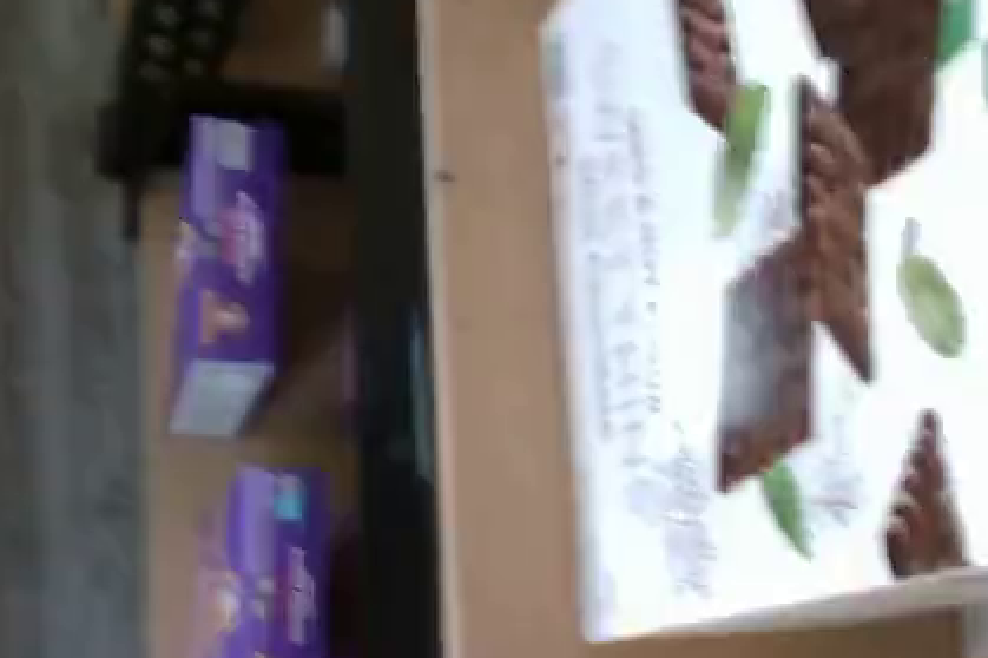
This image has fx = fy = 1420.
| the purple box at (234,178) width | 6 cm |
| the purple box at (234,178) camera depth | 77 cm |
